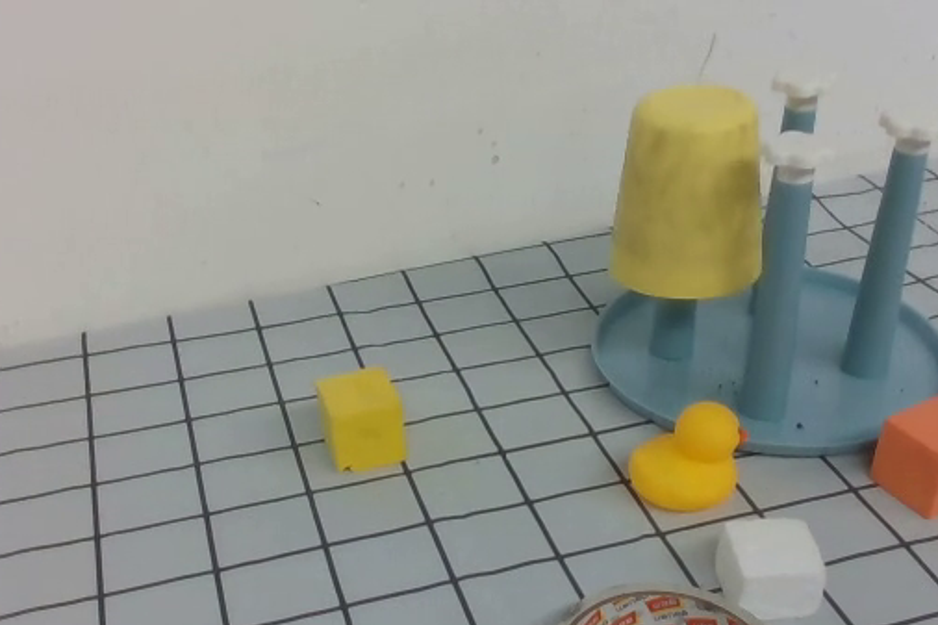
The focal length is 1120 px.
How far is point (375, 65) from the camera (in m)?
0.646
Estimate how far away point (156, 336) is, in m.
0.657
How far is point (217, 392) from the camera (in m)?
0.608
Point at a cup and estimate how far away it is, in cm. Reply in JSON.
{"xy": [688, 188], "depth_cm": 53.2}
